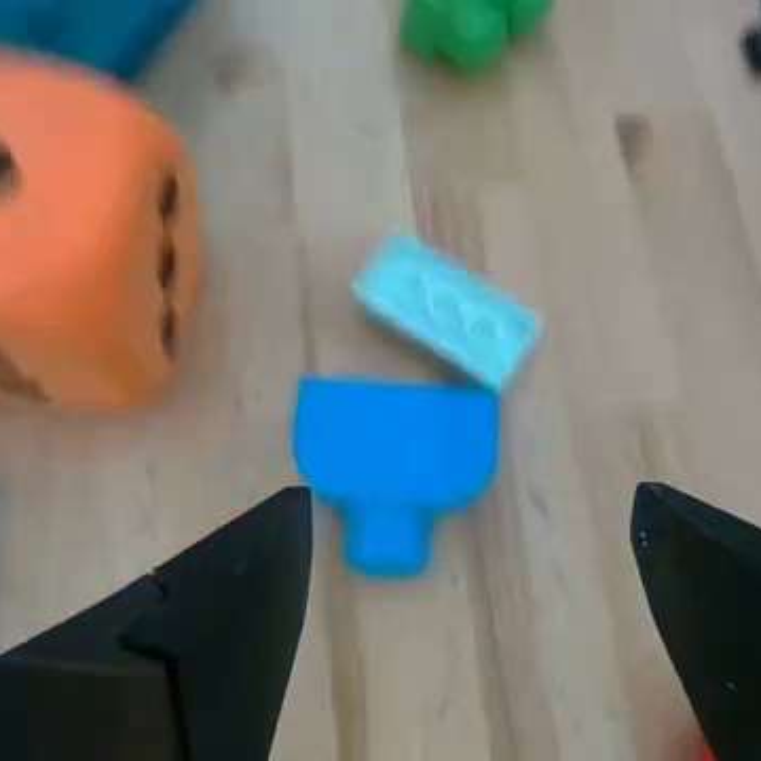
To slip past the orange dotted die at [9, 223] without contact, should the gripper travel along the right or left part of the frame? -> right
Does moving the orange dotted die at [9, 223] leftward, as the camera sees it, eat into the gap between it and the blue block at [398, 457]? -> no
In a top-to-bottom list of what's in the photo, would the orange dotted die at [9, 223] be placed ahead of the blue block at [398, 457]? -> yes
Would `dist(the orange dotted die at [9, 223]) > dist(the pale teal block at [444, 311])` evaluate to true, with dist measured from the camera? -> no
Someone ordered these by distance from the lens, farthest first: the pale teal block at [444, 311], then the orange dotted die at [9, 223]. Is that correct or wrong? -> correct
